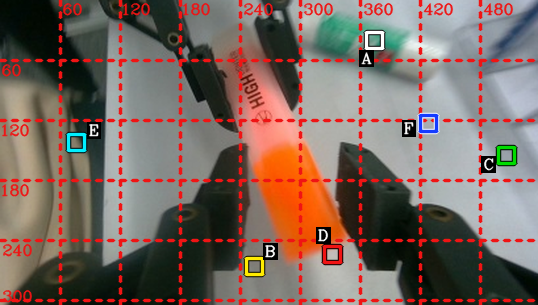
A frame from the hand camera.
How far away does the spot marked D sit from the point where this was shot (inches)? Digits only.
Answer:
6.5
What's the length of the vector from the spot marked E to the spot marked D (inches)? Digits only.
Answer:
8.8
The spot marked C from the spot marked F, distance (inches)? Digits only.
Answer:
1.9
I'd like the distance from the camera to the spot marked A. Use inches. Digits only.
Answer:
7.3
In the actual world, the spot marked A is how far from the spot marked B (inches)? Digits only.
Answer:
6.3
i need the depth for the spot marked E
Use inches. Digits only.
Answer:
9.5
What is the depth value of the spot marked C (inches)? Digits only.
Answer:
6.9
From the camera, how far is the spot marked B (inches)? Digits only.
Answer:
6.5
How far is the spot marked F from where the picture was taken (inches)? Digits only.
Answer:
7.4
